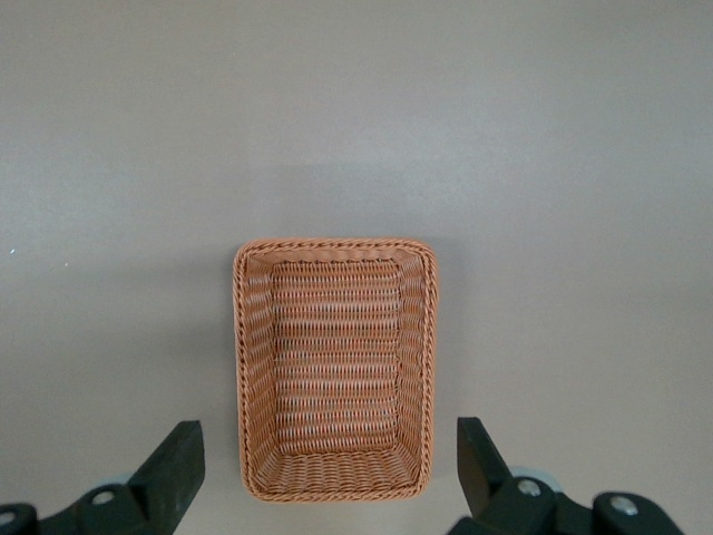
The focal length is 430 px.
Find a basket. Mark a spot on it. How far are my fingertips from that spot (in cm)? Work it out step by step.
Where the fingertips would meet: at (330, 426), depth ≈ 16.4 cm
Basket: at (335, 314), depth ≈ 56.8 cm
Ahead = object depth - fingertip depth = 56.8 - 16.4 = 40.4 cm
Right of the fingertips ≈ -2.0 cm
Down from the fingertips ≈ 0.0 cm
Distance = sqrt(ahead^2 + right^2 + down^2) = sqrt(40.4^2 + (-2.0)^2 + 0.0^2) = 40.4 cm
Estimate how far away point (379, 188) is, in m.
0.553
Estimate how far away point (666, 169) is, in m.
0.559
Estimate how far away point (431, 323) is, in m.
0.519
